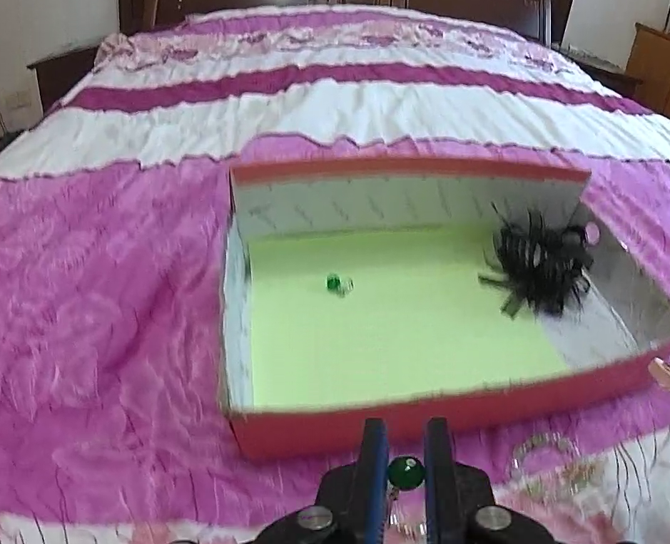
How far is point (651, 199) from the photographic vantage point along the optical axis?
0.455 meters

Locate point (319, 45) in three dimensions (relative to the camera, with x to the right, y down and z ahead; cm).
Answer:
(-6.1, -60.2, 105.5)

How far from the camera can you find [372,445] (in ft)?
0.328

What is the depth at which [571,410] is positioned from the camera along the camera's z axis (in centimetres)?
22.7

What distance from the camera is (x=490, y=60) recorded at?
105.1 cm

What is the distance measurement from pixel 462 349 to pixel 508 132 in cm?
43.6

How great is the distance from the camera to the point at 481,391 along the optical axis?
7.27 inches

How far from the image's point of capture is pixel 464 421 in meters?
0.205

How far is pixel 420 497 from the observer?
0.191 m

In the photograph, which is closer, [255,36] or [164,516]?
[164,516]

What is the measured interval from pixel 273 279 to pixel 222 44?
3.511ft

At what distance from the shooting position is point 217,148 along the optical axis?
1.656 ft

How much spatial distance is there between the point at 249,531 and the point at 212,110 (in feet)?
2.051

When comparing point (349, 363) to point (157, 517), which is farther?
point (349, 363)

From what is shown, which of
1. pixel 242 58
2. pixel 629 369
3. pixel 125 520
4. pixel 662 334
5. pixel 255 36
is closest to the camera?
pixel 125 520

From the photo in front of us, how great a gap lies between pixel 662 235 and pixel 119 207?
0.564 metres

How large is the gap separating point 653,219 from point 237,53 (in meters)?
0.996

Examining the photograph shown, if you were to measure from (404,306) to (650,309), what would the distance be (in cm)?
18.0

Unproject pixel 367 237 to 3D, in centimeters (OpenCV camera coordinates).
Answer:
(2.3, -2.6, 32.5)

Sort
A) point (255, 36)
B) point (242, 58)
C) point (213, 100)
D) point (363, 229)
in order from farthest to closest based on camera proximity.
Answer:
point (255, 36)
point (242, 58)
point (213, 100)
point (363, 229)

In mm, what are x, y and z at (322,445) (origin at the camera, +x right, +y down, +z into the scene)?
(-8, 84, 201)

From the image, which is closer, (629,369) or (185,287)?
(629,369)

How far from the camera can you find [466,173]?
11.66 inches
